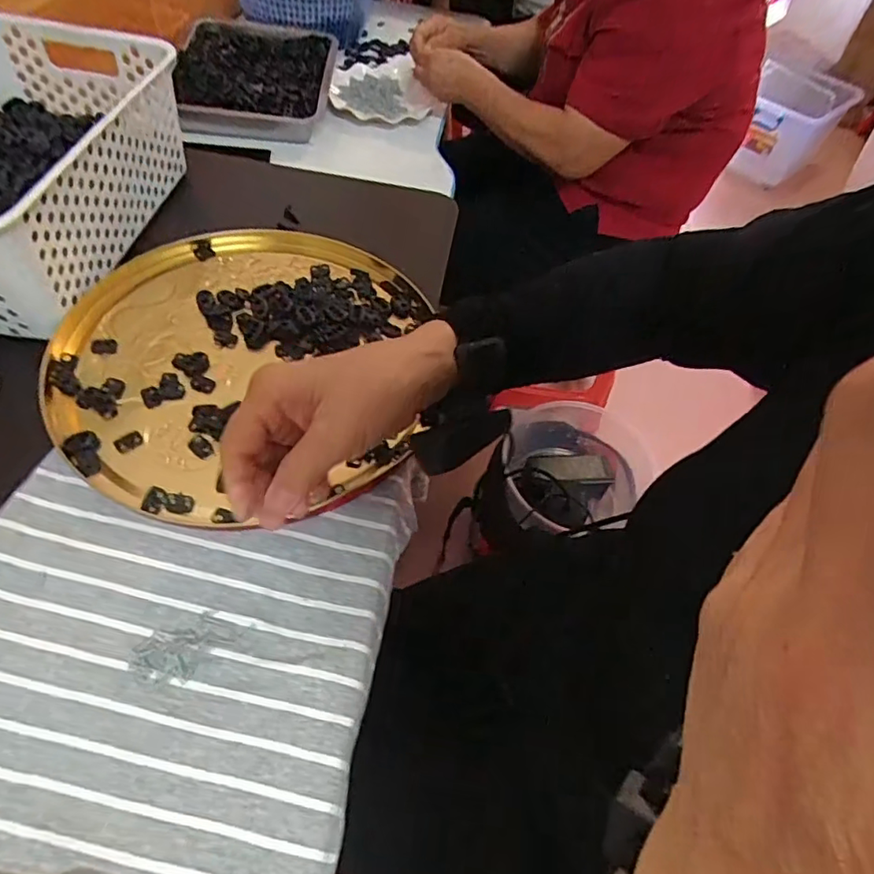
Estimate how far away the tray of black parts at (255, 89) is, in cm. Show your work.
Edge pixels: (173, 82), (330, 82)
Physical span ≈ 25.3 cm
Span in the image = 330 − 173 = 157 px
Focal length ≈ 560 px
Distance = focal length × physical span / span in the image = 560 × 25.3 / 157 = 90.2 cm
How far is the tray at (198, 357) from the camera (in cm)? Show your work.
Edge pixels: (44, 427), (416, 427)
Physical span ≈ 29.8 cm
Span in the image = 416 − 44 = 372 px
Distance = focal length × physical span / span in the image = 560 × 29.8 / 372 = 44.9 cm
